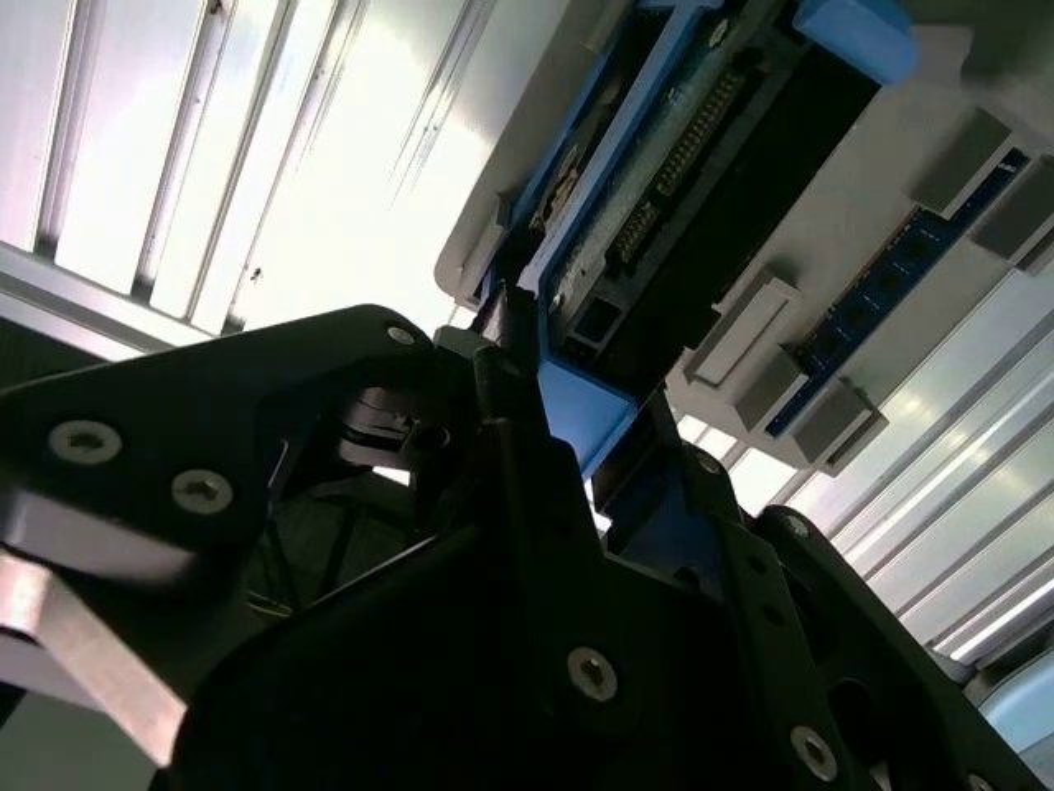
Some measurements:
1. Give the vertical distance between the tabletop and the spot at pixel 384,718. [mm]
230
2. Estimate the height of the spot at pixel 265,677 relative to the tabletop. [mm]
229
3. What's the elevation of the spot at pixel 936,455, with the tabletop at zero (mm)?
0
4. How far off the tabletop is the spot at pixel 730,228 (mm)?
161
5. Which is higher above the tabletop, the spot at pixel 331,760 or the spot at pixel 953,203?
spot at pixel 331,760
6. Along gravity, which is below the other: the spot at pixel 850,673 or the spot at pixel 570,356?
spot at pixel 570,356
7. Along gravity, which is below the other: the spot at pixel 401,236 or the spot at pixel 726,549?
spot at pixel 401,236
